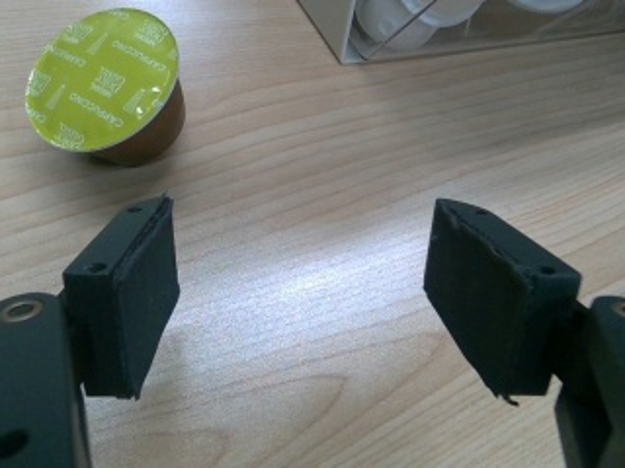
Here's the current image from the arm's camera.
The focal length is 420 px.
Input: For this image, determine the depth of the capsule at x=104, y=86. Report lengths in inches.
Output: The depth is 4.9 inches.
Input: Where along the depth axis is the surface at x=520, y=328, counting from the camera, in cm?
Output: 7.6 centimetres or so.
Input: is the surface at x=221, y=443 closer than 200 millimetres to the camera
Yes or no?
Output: yes
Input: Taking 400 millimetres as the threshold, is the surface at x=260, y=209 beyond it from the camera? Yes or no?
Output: no
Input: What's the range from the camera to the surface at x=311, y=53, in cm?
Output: 21.5 centimetres from the camera.
